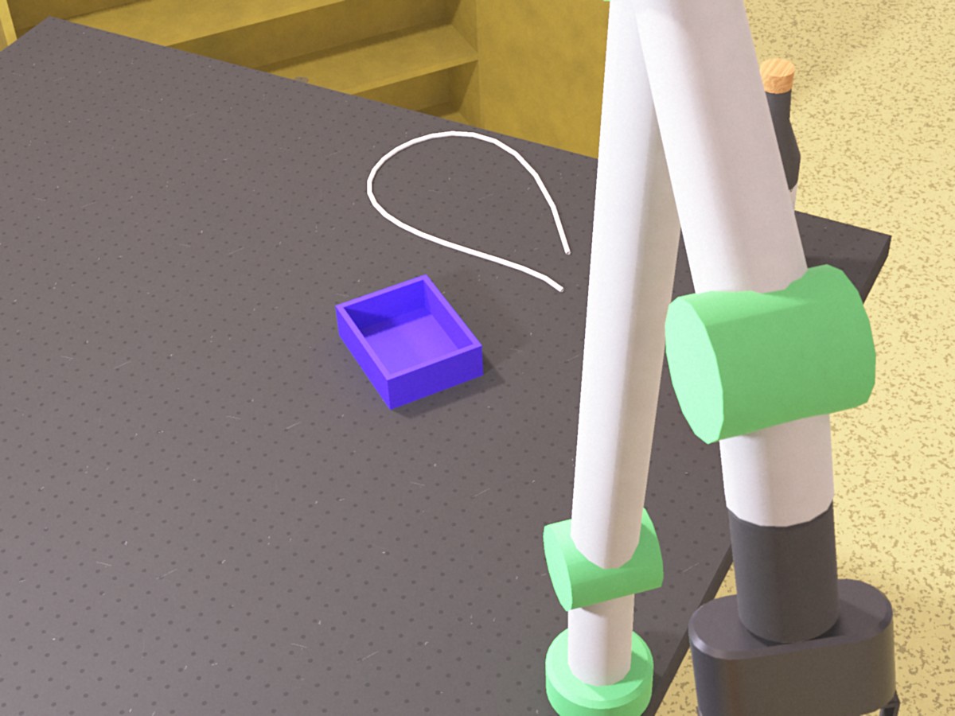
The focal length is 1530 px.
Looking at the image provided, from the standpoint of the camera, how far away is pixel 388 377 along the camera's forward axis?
4.440ft

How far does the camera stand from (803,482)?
62.5cm

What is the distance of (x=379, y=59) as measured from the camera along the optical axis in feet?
9.96

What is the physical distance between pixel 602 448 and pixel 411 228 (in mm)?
688

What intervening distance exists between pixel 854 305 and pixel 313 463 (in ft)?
2.60

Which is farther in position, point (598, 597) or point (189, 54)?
point (189, 54)

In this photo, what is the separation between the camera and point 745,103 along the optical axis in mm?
626

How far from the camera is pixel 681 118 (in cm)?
63.0

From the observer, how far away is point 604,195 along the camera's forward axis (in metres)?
0.78

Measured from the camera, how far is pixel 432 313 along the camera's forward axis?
1462 mm

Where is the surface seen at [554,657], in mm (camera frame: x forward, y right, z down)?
(1124, 56, 220)

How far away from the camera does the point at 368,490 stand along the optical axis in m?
1.30

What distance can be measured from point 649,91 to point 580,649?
0.50m

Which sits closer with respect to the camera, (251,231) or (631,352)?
(631,352)

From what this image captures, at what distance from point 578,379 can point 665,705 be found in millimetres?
896

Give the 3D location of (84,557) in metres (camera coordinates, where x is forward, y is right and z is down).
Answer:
(1.259, -0.323, 0.164)

